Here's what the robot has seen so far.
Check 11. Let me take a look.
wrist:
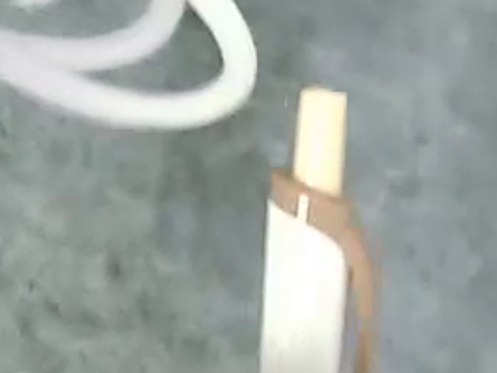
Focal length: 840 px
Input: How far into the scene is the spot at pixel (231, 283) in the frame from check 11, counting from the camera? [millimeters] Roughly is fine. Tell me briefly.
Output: Looks like 176 mm.
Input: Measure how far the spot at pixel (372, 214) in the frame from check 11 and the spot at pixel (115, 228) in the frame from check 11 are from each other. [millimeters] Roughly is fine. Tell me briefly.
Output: About 52 mm apart.
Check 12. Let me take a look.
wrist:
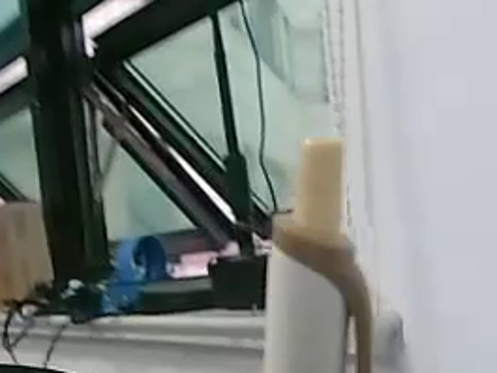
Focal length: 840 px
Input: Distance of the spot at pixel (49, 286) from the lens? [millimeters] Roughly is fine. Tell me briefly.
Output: Around 1546 mm.
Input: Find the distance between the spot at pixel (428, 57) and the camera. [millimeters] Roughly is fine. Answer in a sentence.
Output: The spot at pixel (428, 57) sits about 663 mm away.
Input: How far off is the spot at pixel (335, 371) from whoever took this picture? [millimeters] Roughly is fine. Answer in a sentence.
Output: It's roughly 117 mm from the lens.
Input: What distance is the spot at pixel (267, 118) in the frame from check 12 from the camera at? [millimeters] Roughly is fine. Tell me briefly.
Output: Roughly 1301 mm from the viewpoint.
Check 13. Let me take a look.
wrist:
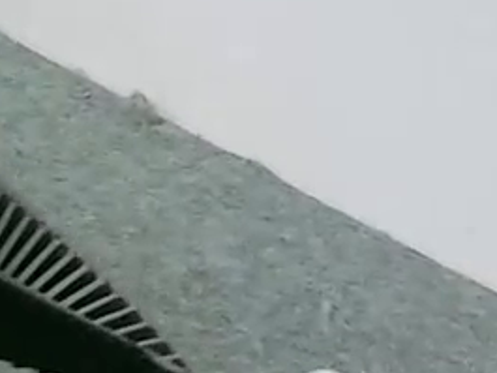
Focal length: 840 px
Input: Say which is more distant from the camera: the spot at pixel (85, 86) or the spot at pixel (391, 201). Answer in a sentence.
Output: The spot at pixel (85, 86) is further away.
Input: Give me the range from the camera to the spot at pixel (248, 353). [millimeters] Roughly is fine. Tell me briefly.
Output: Looks like 422 mm.
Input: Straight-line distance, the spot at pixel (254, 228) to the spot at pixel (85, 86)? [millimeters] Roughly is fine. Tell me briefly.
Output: 196 mm or so.
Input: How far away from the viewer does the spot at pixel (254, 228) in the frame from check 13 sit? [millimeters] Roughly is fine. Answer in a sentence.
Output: It's about 530 mm away.
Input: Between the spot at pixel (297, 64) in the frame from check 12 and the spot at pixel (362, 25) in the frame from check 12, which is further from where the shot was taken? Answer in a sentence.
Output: The spot at pixel (297, 64) in the frame from check 12 is the farther one.
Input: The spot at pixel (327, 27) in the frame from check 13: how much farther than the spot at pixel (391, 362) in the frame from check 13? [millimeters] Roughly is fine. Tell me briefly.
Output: Roughly 114 mm farther from the camera.
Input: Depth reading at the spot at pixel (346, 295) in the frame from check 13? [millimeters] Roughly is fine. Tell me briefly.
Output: About 485 mm from the camera.
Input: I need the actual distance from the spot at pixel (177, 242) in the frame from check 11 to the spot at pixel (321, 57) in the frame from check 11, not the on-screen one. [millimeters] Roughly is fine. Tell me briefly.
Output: Estimated: 47 mm.
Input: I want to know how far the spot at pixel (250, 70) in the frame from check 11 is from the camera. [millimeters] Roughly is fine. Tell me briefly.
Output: About 166 mm.
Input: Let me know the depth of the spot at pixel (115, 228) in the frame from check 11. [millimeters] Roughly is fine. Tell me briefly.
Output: Looks like 177 mm.
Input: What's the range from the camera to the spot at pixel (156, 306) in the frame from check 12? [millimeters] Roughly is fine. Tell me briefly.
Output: Approximately 1081 mm.
